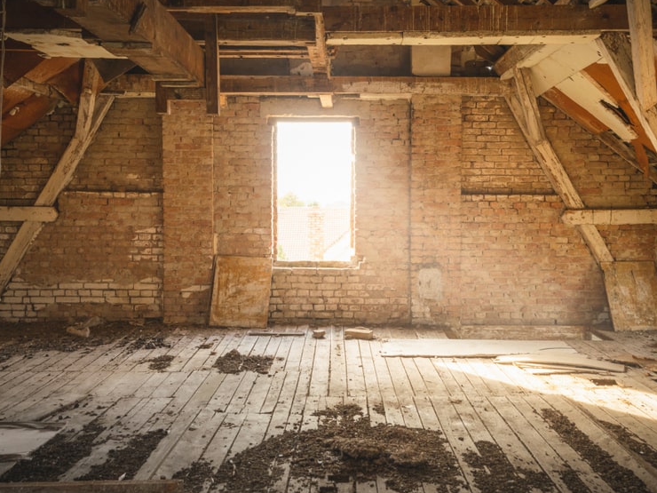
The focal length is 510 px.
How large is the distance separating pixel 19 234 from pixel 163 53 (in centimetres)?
475

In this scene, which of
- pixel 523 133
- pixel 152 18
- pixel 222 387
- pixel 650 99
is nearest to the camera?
pixel 152 18

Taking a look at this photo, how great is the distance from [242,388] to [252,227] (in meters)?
2.59

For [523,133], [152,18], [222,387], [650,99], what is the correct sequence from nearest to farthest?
1. [152,18]
2. [650,99]
3. [222,387]
4. [523,133]

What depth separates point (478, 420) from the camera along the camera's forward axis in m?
3.65

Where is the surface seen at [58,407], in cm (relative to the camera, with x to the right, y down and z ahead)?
(-202, 120, 395)

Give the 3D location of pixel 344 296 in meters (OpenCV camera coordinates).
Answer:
(0.20, 0.63, 6.48)

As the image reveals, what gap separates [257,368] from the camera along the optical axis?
15.9 ft

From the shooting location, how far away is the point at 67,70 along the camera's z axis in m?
5.57

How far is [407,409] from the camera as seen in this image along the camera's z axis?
385 centimetres

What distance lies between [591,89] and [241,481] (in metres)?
4.83

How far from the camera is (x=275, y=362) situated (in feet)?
16.5

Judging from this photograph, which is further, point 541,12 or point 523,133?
point 523,133

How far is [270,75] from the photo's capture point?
237 inches

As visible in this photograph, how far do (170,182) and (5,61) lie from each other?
7.50 feet

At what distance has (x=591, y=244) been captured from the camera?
6228 millimetres

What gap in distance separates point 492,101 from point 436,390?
3.77m

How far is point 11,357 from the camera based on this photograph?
17.2ft

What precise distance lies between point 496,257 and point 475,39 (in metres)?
3.06

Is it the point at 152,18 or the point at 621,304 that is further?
the point at 621,304

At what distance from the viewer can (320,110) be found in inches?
250

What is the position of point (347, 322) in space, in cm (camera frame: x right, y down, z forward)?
(25, 95, 648)
